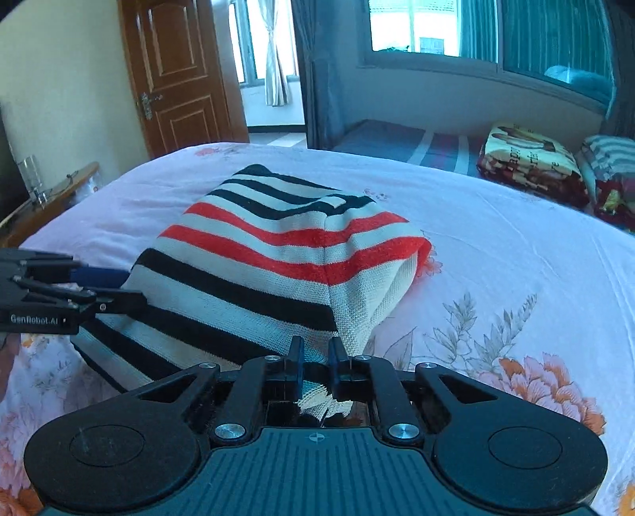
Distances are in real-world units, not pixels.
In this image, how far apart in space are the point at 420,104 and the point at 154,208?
1.68 m

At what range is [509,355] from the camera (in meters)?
0.15

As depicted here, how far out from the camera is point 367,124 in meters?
1.61

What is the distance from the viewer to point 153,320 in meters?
0.17

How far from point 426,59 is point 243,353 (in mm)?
1887

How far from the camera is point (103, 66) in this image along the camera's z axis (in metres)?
1.15

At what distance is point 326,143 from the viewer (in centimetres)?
173.4

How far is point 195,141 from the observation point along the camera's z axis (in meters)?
1.94

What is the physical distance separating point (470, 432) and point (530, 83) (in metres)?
1.92

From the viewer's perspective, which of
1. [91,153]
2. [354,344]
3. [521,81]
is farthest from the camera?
[91,153]

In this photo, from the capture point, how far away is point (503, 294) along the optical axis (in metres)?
0.19

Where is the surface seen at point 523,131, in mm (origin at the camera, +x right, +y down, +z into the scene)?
(1069, -746, 1131)

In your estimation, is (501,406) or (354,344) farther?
(354,344)

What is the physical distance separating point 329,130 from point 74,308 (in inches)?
71.54

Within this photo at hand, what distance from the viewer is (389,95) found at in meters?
1.52

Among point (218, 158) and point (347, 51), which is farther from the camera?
point (347, 51)

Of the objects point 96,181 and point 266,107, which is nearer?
point 96,181

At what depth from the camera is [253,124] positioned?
134.65 inches

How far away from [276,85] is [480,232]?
369.7 centimetres

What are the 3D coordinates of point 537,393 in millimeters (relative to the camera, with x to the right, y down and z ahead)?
(130, 70, 129)

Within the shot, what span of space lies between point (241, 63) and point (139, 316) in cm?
421.7

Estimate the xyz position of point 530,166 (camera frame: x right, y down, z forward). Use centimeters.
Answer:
(82.9, -42.4, 87.5)

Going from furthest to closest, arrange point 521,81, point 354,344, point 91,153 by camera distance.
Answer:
1. point 91,153
2. point 521,81
3. point 354,344
